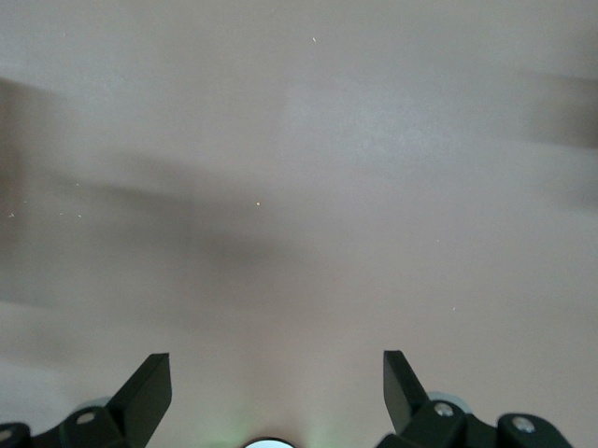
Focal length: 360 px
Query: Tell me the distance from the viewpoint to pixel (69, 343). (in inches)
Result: 26.9
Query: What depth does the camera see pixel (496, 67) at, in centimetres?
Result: 55.5
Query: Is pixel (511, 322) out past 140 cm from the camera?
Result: no
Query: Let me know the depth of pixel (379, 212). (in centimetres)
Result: 60.8
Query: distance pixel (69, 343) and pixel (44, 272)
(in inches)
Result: 5.8
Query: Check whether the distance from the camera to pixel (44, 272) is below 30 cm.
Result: no
